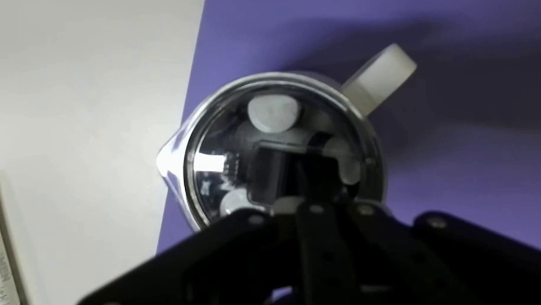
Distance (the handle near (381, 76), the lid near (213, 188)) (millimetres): 85
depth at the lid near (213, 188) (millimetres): 188
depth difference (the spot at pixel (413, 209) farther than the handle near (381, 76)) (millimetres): 92
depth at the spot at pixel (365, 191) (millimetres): 177
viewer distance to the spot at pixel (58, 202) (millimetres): 310
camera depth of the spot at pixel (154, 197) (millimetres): 298
